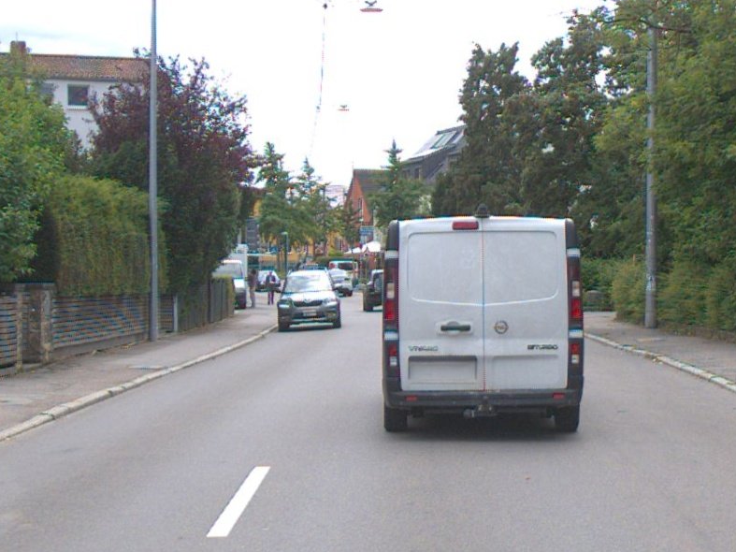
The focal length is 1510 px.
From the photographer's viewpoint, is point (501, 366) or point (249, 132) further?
point (249, 132)

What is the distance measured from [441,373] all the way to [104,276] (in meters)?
16.0

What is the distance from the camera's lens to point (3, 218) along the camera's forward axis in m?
22.4

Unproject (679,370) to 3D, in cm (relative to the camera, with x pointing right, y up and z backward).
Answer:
(470, -135, -2256)

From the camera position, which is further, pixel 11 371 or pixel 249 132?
pixel 249 132

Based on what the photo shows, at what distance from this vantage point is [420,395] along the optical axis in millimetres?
13177

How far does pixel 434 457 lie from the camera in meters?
12.5

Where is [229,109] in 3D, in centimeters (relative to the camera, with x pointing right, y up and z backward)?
(-352, 405, -3893)

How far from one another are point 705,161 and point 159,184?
1200 centimetres

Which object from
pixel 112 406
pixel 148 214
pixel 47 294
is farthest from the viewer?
pixel 148 214

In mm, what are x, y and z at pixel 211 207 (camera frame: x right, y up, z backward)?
(-4004, 1687, -39179)

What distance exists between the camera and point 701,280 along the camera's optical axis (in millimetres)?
32297

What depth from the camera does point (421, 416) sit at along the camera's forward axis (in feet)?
44.6

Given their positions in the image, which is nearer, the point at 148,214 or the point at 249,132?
the point at 148,214

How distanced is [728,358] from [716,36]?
6.63 metres

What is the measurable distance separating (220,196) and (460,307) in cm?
2641

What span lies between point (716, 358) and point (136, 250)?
1292 cm

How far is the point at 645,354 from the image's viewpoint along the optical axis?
26.8 meters

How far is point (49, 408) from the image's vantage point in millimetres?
17872

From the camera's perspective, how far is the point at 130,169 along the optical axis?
3816 cm

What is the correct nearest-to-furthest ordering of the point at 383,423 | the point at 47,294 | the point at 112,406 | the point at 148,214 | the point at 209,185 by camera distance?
the point at 383,423
the point at 112,406
the point at 47,294
the point at 148,214
the point at 209,185

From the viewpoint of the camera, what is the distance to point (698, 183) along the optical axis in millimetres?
34587

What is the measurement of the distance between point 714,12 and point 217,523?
22988 millimetres
